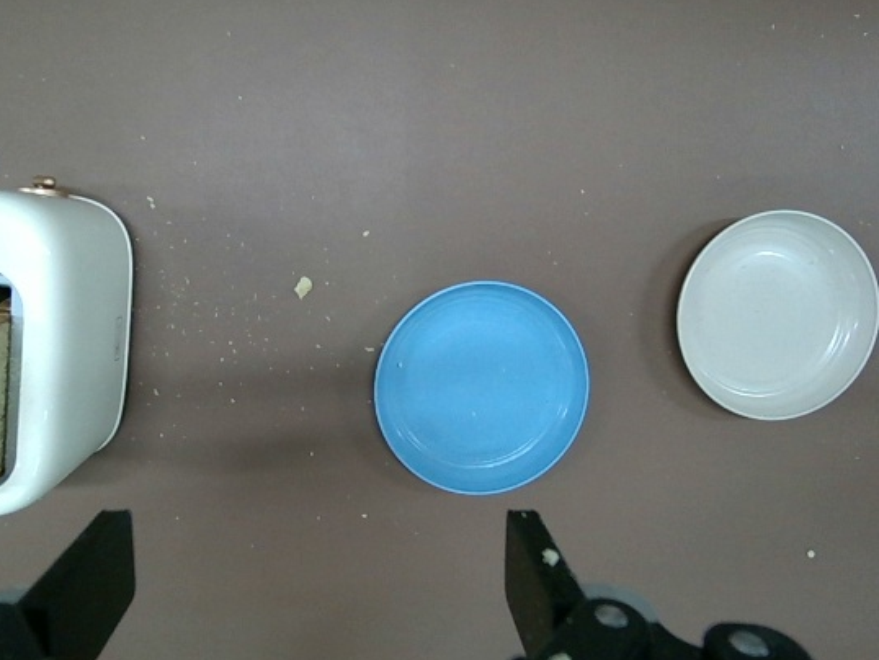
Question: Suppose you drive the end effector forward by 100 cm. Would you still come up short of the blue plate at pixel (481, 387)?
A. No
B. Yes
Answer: A. No

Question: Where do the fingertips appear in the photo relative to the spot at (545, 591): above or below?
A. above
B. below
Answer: A. above

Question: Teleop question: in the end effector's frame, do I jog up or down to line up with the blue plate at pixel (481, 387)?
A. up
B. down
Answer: B. down

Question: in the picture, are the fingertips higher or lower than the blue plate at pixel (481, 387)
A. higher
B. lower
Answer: B. lower

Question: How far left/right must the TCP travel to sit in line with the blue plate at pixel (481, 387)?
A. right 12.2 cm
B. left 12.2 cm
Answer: A. right 12.2 cm

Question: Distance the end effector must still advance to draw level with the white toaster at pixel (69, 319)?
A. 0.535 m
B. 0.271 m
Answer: B. 0.271 m

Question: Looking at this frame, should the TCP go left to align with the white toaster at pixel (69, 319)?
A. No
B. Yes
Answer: B. Yes

